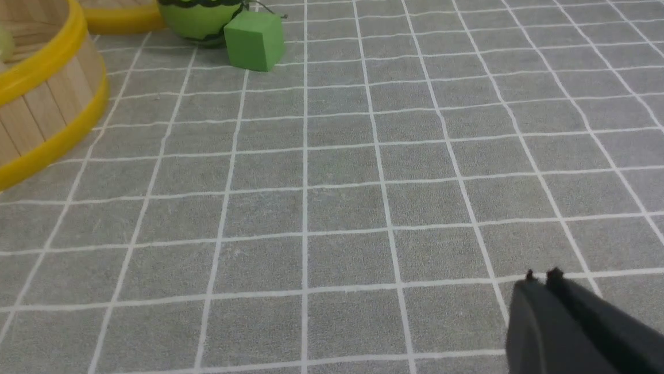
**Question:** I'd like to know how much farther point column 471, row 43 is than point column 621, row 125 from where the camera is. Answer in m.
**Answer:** The depth gap between point column 621, row 125 and the farther point column 471, row 43 is 0.091 meters.

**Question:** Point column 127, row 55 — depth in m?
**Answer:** The camera depth at point column 127, row 55 is 0.449 meters.

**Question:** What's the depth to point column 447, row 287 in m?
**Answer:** The depth of point column 447, row 287 is 0.260 meters.

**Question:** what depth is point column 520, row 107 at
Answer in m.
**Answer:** From the viewpoint of this photo, point column 520, row 107 is 0.367 meters away.

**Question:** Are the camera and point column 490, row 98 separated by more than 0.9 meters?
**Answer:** Nope

